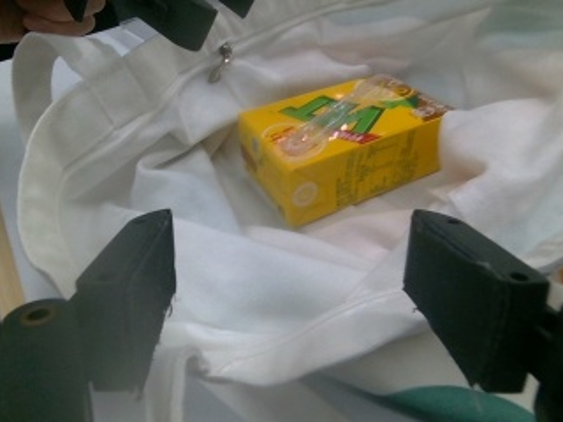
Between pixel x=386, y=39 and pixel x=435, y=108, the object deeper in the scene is pixel x=386, y=39.
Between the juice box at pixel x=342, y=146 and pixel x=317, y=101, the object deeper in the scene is pixel x=317, y=101.
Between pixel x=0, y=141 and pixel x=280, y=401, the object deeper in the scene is pixel x=0, y=141.
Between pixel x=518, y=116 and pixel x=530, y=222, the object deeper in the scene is pixel x=518, y=116.
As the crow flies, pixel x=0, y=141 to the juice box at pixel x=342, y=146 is thirty-one centimetres.
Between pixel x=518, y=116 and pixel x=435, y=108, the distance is four centimetres.
